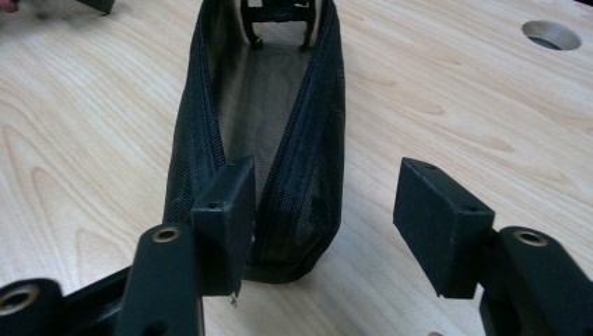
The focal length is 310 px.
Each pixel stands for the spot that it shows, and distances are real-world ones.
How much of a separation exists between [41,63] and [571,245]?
0.39 m

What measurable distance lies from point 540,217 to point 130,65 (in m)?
0.31

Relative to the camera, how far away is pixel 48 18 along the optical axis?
282 millimetres

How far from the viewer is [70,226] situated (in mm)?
165

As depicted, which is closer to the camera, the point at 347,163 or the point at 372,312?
the point at 372,312

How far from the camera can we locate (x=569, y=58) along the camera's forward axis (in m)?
0.26

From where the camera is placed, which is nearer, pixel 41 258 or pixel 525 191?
pixel 41 258

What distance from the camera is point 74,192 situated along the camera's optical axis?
177mm

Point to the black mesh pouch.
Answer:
[270,133]

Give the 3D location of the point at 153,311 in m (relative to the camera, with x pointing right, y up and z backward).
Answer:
(-0.023, -0.023, -0.049)

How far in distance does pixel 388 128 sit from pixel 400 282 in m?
0.10

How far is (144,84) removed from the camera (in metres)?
0.23

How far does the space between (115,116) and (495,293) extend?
23.3 centimetres

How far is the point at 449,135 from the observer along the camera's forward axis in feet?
0.69

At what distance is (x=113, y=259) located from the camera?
0.510ft

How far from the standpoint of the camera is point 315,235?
0.12m

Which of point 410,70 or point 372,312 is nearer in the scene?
point 372,312

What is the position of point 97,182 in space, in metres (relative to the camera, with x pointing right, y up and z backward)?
(-0.119, -0.009, -0.181)
